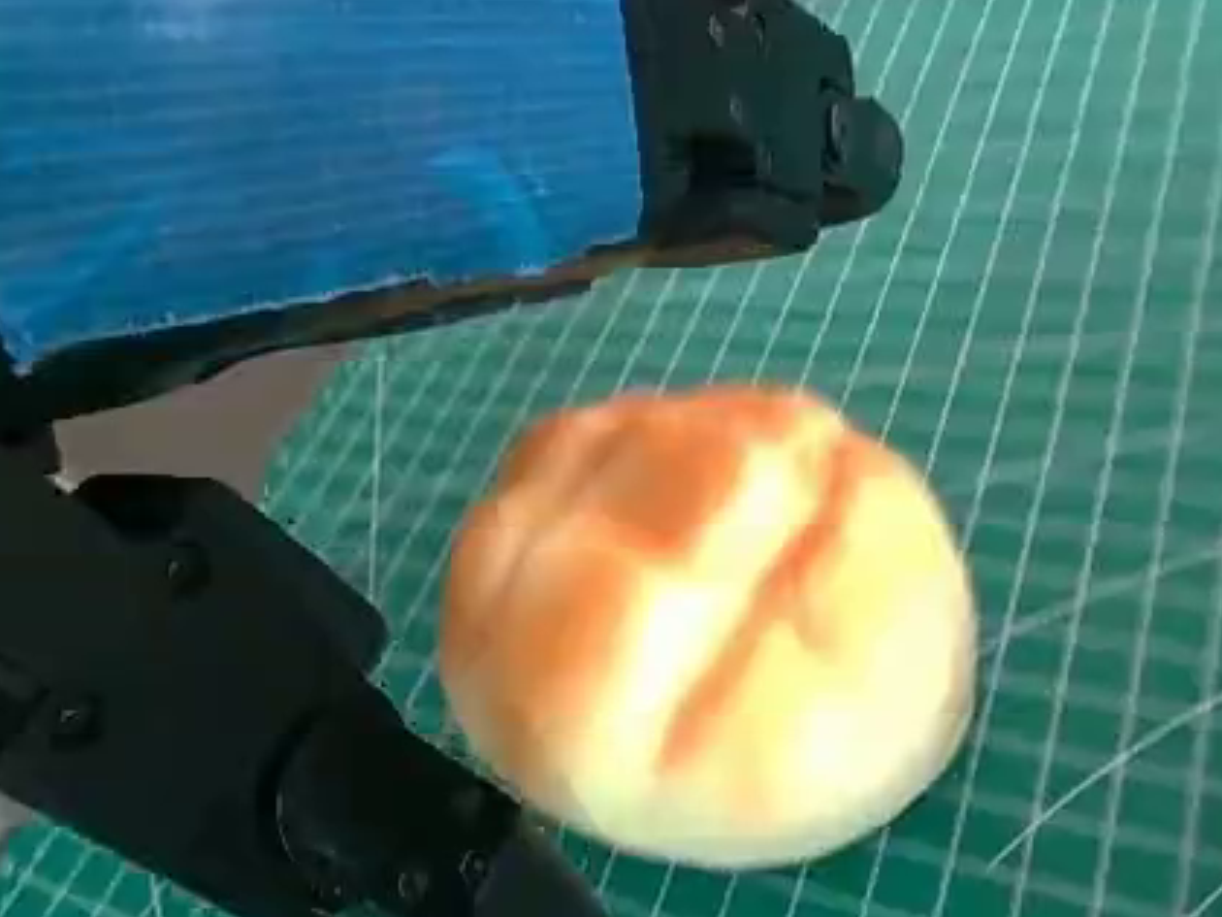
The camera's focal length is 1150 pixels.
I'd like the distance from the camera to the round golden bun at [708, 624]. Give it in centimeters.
It's 14.6 centimeters away.
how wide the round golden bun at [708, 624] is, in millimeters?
roughly 76 millimeters
